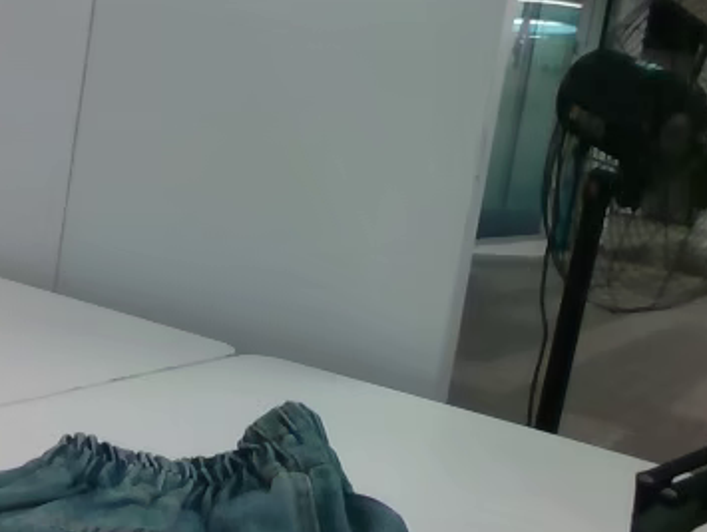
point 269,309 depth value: 104 cm
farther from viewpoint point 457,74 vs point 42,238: point 42,238
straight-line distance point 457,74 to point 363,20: 9 cm
